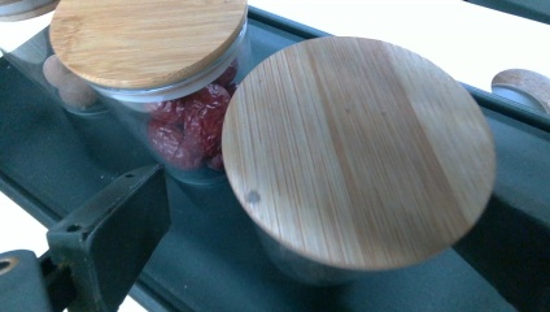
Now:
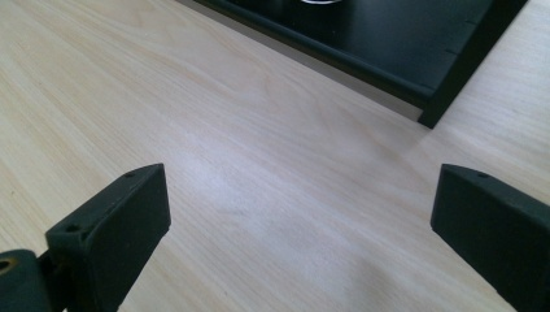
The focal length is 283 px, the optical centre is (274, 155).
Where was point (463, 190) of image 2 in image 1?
on the gripper
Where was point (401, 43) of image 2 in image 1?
out of view
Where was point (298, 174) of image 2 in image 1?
out of view
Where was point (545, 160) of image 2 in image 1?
out of view
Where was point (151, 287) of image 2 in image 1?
out of view
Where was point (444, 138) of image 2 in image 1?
out of view
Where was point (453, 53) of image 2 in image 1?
out of view
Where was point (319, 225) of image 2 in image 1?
out of view
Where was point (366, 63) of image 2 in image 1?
out of view
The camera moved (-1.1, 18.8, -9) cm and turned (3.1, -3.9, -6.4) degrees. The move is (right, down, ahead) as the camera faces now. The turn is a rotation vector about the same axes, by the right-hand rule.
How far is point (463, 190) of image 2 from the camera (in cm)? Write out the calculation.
Same point in image 1: it moves with the camera, so can't triangulate
Depth by eye ≈ 8.1 cm
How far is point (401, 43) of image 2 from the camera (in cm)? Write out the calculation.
Same point in image 1: out of view, so can't triangulate
Depth by eye ≈ 19.0 cm
